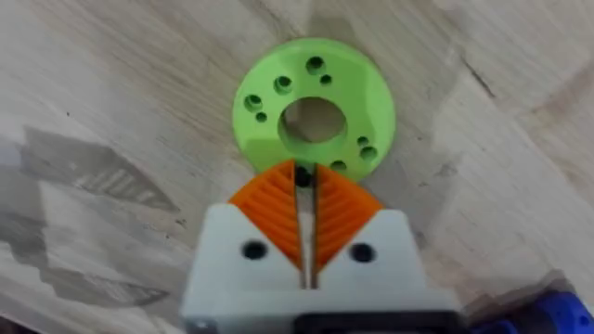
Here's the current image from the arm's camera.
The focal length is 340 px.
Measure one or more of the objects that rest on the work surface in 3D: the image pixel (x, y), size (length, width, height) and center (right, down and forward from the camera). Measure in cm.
1. green ring disc: [335, 71]; [8.5, 6.7, 2.7]; [1.0, -3.3, 18.0] cm

